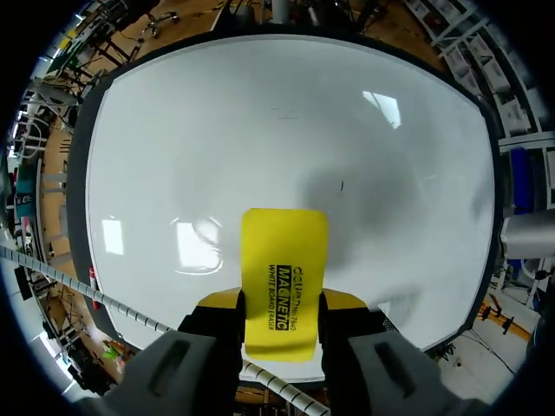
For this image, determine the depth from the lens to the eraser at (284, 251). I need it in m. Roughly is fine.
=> 0.09
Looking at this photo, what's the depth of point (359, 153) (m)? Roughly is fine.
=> 0.20
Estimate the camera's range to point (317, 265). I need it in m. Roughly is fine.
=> 0.09
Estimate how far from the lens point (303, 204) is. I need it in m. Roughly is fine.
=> 0.20
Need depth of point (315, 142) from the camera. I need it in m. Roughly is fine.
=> 0.20
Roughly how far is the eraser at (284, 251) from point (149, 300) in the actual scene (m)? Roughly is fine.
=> 0.28
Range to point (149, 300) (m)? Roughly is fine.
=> 0.21
